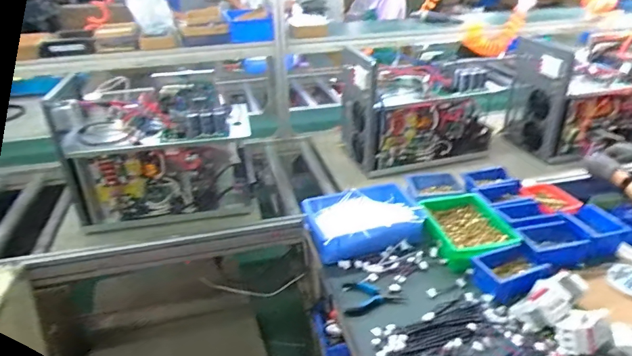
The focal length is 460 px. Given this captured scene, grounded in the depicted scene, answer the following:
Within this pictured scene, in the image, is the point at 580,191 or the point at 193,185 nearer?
the point at 193,185

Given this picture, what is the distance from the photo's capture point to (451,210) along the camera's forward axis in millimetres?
1336

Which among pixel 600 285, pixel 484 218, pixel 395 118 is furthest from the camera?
pixel 395 118

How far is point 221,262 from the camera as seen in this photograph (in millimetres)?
2104

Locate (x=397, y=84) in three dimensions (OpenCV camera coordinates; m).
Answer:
(0.312, -0.356, 1.745)

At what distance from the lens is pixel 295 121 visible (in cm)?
229.9

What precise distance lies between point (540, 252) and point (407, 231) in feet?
1.074

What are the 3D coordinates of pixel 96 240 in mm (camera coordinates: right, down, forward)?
(-673, 192, 1397)

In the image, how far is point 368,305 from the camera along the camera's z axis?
105.0 centimetres

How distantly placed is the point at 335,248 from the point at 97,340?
1.306m

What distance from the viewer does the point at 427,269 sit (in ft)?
3.815

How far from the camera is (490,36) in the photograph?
2087 mm

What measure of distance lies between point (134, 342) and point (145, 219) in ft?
2.265

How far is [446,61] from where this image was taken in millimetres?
1812

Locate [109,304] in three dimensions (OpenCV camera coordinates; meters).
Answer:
(-0.950, 0.585, 2.102)

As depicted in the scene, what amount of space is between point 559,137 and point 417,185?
0.677 m

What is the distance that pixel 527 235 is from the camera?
117.3cm

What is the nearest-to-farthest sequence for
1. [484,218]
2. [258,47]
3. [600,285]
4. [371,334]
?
[371,334] < [600,285] < [484,218] < [258,47]

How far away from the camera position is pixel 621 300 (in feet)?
3.442

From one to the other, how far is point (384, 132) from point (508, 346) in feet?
2.839

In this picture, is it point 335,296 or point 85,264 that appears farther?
point 85,264

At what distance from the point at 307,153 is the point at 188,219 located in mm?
860

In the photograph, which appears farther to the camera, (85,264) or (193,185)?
(193,185)
